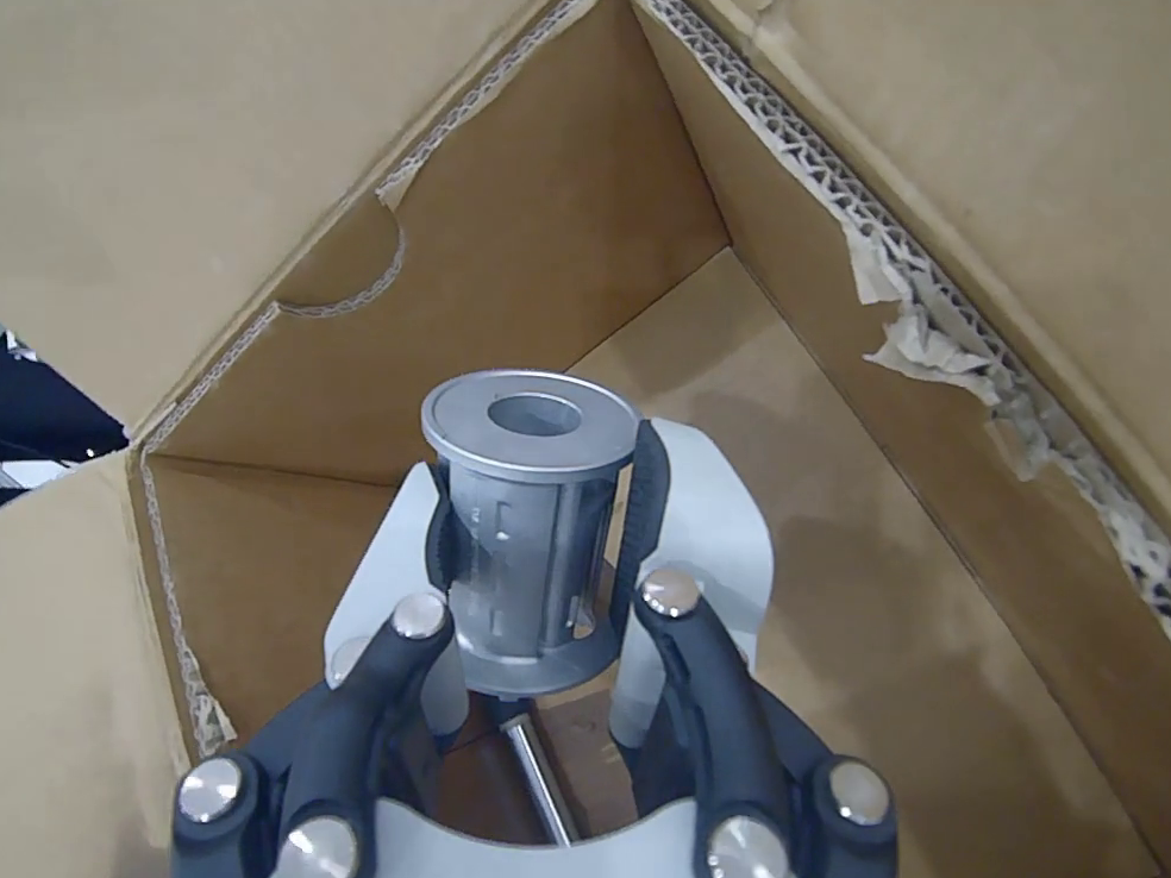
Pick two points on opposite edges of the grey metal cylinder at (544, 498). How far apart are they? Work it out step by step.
Real span: about 7.0 cm
Endpoints: (523, 370), (575, 684)
Span in pixels = sqrt((575 - 523)^2 + (684 - 370)^2) = 318 px
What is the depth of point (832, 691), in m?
0.227
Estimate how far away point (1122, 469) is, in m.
0.077
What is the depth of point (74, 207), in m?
0.164
